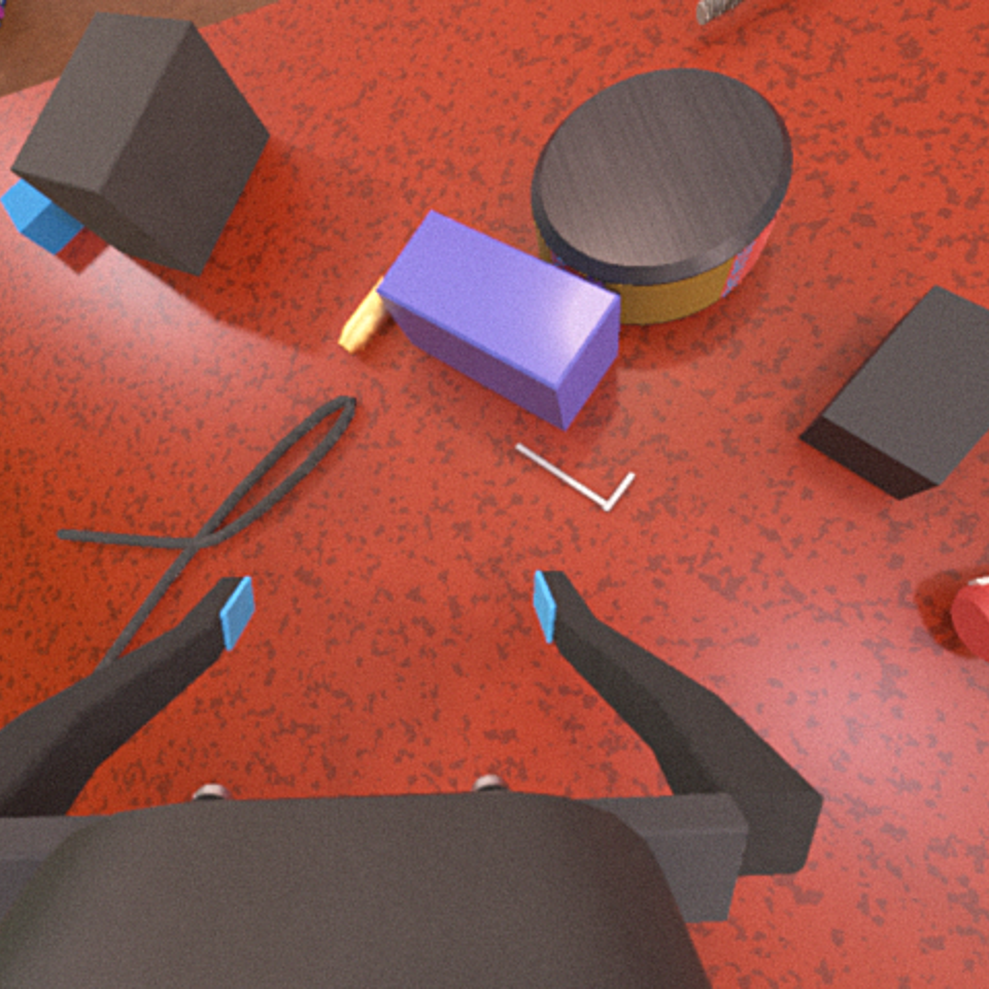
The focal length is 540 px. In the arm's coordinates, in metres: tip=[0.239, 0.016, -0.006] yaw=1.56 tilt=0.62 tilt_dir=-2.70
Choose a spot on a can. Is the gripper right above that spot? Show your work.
Can: at (662, 190)
Where the gripper would land if lowered straight down: (453, 596)
Gap right in the picture ≈ 0.086 m
Gap up in the picture ≈ 0.130 m
Picture right, in the arm's axes = (cos(yaw), sin(yaw)) = (cos(1.56), sin(1.56)) = (0.011, 1.000)
Picture up, in the arm's axes = (-sin(yaw), cos(yaw)) = (-1.000, 0.011)
Move = gap right · picture right + gap up · picture up = 0.086 · (0.011, 1.000) + 0.130 · (-1.000, 0.011) = (-0.129, 0.087) m
Target = tip + move = (0.239, 0.016) + (-0.129, 0.087) = (0.110, 0.103) m
Length of the move = √((-0.129)² + 0.087²) = 0.156 m
Lined up (within 0.02 m)? 0.156 ≥ 0.02, so no
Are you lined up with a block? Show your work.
Block: at (503, 318)
Where the gripper would land if lowered straight down: (453, 596)
Gap right in the picture ≈ 0.031 m
Gap up in the picture ≈ 0.088 m
Picture right, in the arm's axes = (cos(yaw), sin(yaw)) = (cos(1.56), sin(1.56)) = (0.011, 1.000)
Picture up, in the arm's axes = (-sin(yaw), cos(yaw)) = (-1.000, 0.011)
Move = gap right · picture right + gap up · picture up = 0.031 · (0.011, 1.000) + 0.088 · (-1.000, 0.011) = (-0.088, 0.032) m
Target = tip + move = (0.239, 0.016) + (-0.088, 0.032) = (0.151, 0.048) m
Length of the move = √((-0.088)² + 0.032²) = 0.094 m
Lined up (within 0.02 m)? 0.094 ≥ 0.02, so no
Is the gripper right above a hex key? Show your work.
Hex key: at (577, 485)
Where the gripper would land if lowered straight down: (453, 596)
Gap right in the picture ≈ 0.050 m
Gap up in the picture ≈ 0.040 m
Picture right, in the arm's axes = (cos(yaw), sin(yaw)) = (cos(1.56), sin(1.56)) = (0.011, 1.000)
Picture up, in the arm's axes = (-sin(yaw), cos(yaw)) = (-1.000, 0.011)
Move = gap right · picture right + gap up · picture up = 0.050 · (0.011, 1.000) + 0.040 · (-1.000, 0.011) = (-0.039, 0.050) m
Target = tip + move = (0.239, 0.016) + (-0.039, 0.050) = (0.200, 0.066) m
Length of the move = √((-0.039)² + 0.050²) = 0.063 m
Lined up (within 0.02 m)? 0.063 ≥ 0.02, so no
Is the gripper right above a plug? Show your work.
Plug: at (363, 324)
Where the gripper would land if lowered straight down: (453, 596)
Gap right in the picture ≈ -0.033 m
Gap up in the picture ≈ 0.115 m
Picture right, in the arm's axes = (cos(yaw), sin(yaw)) = (cos(1.56), sin(1.56)) = (0.011, 1.000)
Picture up, in the arm's axes = (-sin(yaw), cos(yaw)) = (-1.000, 0.011)
Move = gap right · picture right + gap up · picture up = -0.033 · (0.011, 1.000) + 0.115 · (-1.000, 0.011) = (-0.115, -0.032) m
Target = tip + move = (0.239, 0.016) + (-0.115, -0.032) = (0.124, -0.016) m
Length of the move = √((-0.115)² + (-0.032)²) = 0.119 m
Lined up (within 0.02 m)? 0.119 ≥ 0.02, so no
